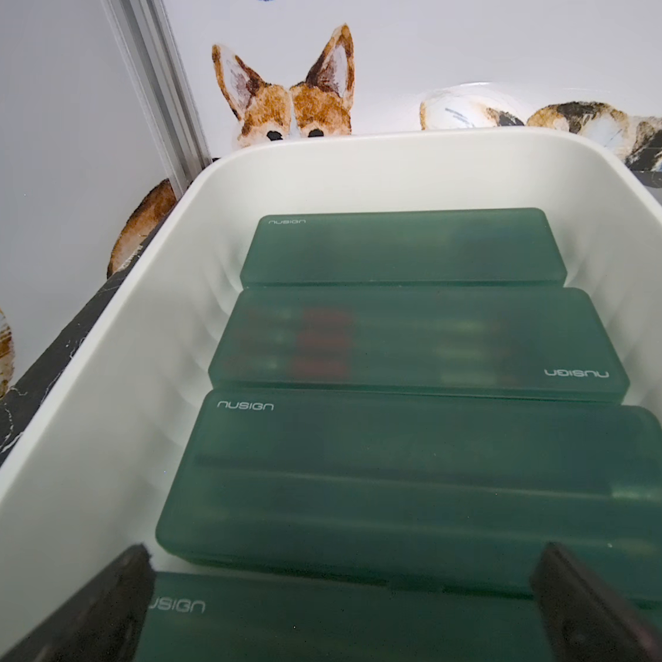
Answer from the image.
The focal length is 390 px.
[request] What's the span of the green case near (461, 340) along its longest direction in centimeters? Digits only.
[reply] 19.3
